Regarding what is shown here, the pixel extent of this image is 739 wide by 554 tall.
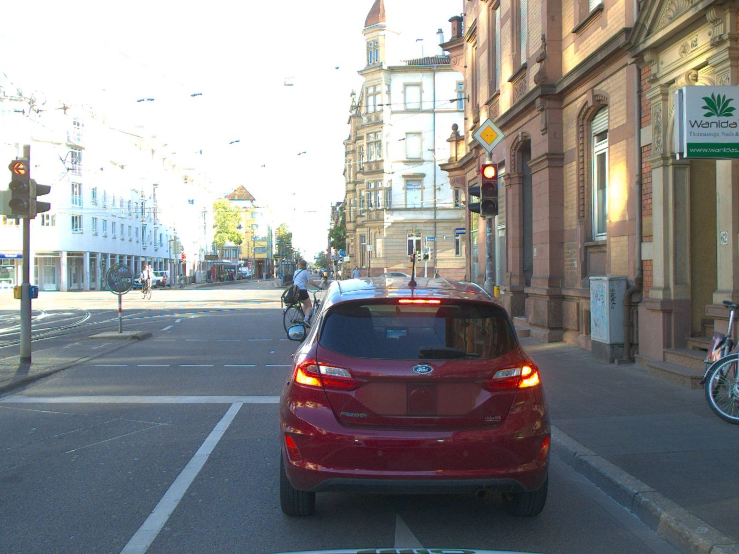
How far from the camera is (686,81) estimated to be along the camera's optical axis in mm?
9464

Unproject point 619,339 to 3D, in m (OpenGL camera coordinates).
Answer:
(3.81, -0.90, -11.32)

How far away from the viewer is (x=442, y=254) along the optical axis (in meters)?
62.5

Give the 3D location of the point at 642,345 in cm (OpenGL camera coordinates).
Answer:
(408, -97, -1110)

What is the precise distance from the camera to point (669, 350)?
10.1 metres

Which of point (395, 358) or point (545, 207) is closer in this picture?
point (395, 358)

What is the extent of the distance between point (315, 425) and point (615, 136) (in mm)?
9382

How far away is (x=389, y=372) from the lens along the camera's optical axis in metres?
4.21

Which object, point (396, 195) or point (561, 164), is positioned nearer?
point (561, 164)

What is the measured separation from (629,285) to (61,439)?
330 inches

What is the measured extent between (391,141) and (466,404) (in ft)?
196

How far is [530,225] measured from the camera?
17.4m

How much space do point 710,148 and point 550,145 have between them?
704 cm

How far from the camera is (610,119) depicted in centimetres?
1221

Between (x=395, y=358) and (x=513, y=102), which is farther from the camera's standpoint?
(x=513, y=102)

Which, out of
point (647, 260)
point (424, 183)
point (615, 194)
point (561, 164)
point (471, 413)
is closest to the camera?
point (471, 413)

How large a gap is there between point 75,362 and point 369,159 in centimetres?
5278

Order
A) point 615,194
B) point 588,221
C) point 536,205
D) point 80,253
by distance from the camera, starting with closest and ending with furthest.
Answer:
point 615,194
point 588,221
point 536,205
point 80,253

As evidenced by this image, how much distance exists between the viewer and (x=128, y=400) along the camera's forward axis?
884 centimetres

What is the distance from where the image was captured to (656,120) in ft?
34.1

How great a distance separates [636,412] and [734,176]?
2.97 m

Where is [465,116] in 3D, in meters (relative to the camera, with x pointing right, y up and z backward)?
(3.15, 4.98, -24.27)

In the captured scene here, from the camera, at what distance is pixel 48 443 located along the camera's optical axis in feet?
21.7
